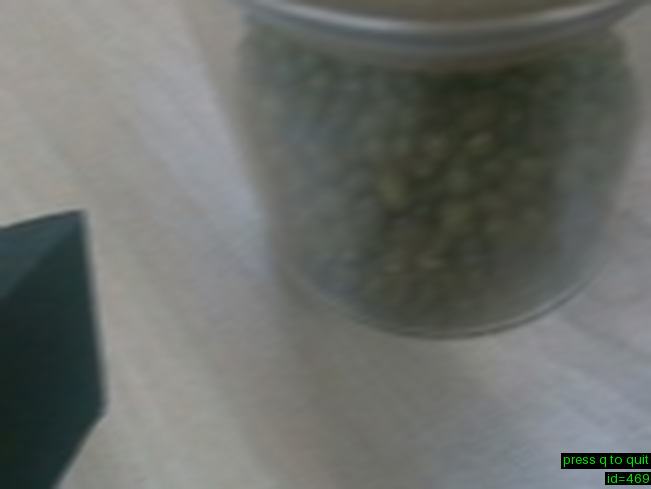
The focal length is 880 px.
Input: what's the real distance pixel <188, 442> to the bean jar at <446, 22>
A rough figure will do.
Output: ~0.08 meters
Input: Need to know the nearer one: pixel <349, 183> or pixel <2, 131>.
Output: Pixel <349, 183>
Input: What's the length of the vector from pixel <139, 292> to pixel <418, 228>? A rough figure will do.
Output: ~0.05 meters
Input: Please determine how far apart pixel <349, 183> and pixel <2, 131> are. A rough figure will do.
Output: ~0.08 meters
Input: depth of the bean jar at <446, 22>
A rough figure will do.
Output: ~0.07 meters
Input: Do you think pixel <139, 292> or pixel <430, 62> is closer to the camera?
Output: Pixel <430, 62>
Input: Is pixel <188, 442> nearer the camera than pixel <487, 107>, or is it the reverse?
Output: Pixel <487, 107>
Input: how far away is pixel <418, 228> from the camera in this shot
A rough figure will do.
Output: ~0.10 meters
